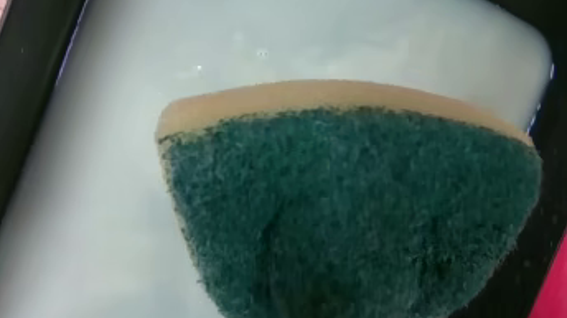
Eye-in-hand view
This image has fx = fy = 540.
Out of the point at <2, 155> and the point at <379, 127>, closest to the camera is the point at <379, 127>.
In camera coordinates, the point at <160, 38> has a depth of 19.7 centimeters.
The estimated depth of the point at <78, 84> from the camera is 19.6 centimeters.
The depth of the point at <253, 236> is 7.5 centimeters.
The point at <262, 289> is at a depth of 7.9 centimeters.
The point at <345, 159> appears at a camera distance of 7.0 centimeters.
